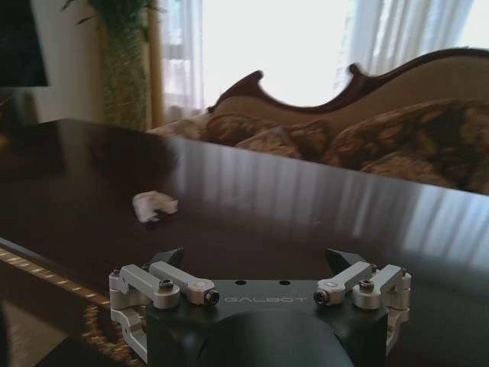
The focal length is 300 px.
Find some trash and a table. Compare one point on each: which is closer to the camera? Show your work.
Trash: at (153, 205), depth ≈ 39.8 cm
Table: at (321, 207), depth ≈ 45.1 cm
Depths: 39.8 < 45.1
Answer: trash
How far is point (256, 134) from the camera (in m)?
1.662
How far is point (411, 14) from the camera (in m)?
1.880
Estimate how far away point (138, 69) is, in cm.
203.1
